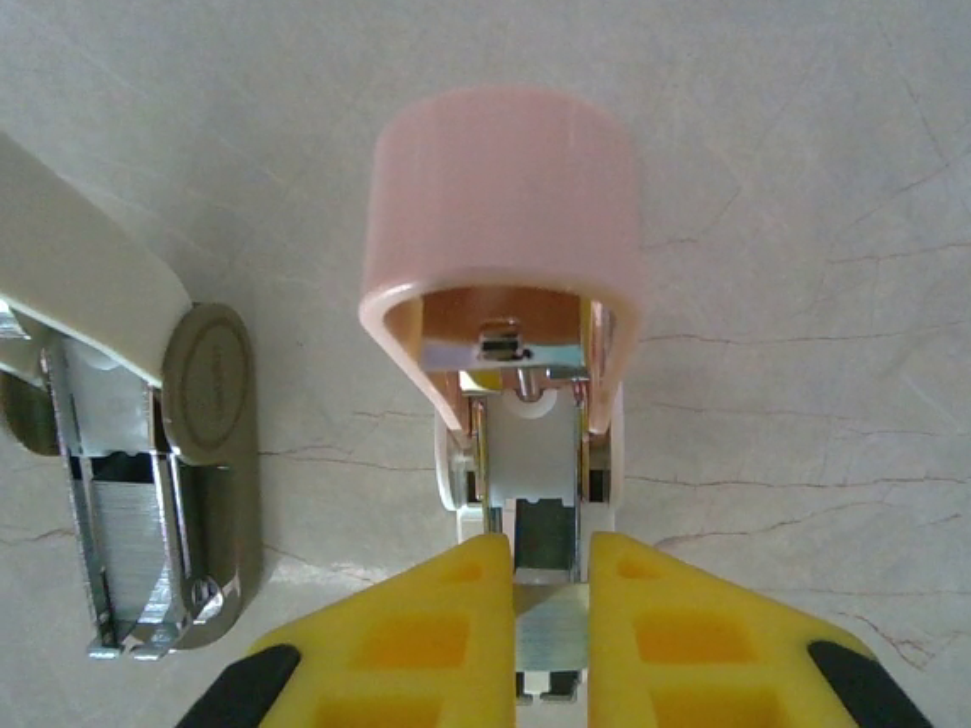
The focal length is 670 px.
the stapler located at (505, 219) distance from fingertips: 64 mm
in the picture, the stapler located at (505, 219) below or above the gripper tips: above
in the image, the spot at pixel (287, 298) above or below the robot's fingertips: above
